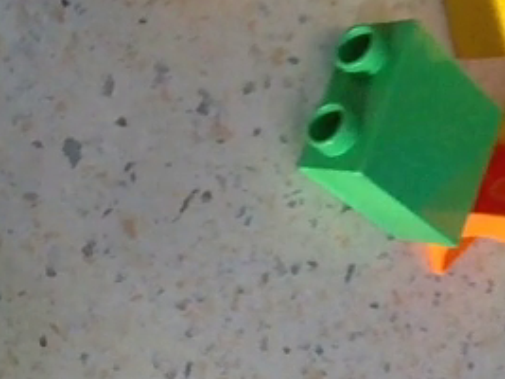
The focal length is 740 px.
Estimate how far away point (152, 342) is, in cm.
12.9
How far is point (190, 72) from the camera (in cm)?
12.5
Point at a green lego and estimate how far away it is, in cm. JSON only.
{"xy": [405, 129], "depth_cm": 13.8}
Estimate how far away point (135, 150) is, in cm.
12.1
